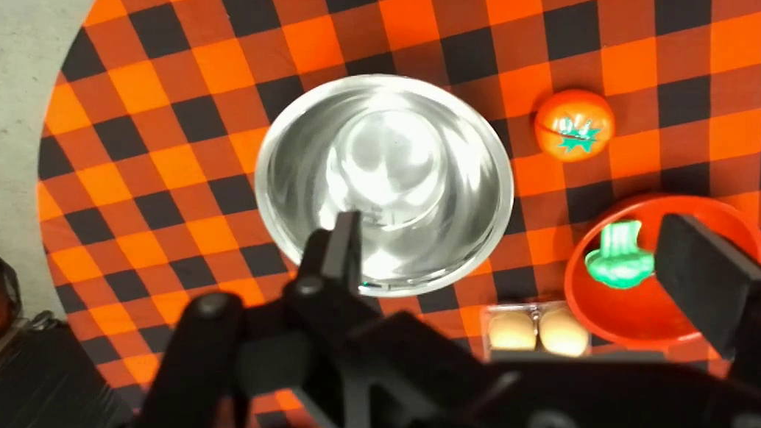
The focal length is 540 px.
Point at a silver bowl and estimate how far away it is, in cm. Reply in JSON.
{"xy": [379, 146], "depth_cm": 48.0}
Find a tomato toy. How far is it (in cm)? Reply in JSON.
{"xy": [575, 115], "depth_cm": 43.3}
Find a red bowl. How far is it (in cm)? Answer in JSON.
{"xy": [634, 318], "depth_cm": 50.9}
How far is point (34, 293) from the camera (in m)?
1.713
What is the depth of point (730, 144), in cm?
45.9
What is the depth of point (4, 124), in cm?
143.2
